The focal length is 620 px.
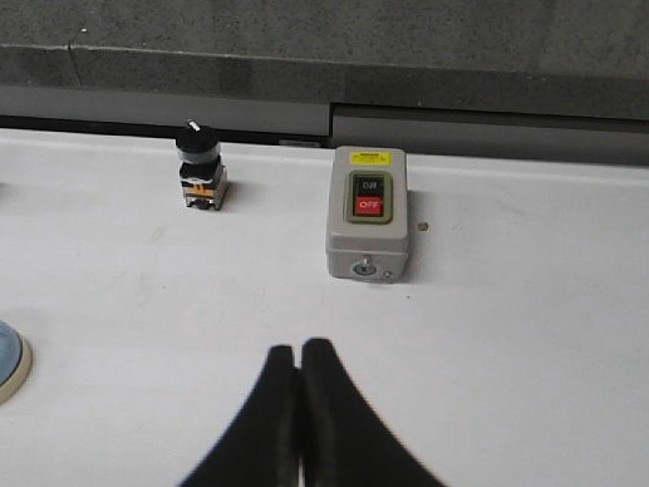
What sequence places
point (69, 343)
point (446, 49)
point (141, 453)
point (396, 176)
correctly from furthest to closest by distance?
point (446, 49) > point (396, 176) > point (69, 343) > point (141, 453)

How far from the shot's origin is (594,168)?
0.561 meters

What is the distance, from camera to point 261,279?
0.468 meters

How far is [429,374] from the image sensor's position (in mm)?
417

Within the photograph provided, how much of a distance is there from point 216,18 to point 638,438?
1.502ft

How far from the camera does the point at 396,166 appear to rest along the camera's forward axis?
48.0 centimetres

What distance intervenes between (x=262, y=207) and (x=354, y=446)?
0.449 meters

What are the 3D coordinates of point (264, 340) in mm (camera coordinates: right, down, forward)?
(-42, 68, 431)

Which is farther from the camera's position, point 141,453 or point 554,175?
point 554,175

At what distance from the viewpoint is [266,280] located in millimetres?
467

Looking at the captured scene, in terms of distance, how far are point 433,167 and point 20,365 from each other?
367 millimetres

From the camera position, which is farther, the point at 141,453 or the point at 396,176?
the point at 396,176

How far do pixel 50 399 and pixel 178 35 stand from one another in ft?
1.022

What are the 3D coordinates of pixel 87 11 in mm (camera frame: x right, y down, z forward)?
(-217, -212, 552)

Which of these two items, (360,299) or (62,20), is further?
(62,20)

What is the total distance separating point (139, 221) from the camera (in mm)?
506

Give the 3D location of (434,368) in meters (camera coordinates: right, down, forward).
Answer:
(0.073, 0.083, 0.420)

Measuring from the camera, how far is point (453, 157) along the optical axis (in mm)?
568

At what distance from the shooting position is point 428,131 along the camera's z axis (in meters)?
0.561

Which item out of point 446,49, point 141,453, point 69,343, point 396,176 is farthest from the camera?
point 446,49

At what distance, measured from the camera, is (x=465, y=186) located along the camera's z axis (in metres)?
0.542

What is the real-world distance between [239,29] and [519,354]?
1.147ft

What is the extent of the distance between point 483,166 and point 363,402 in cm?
49.8
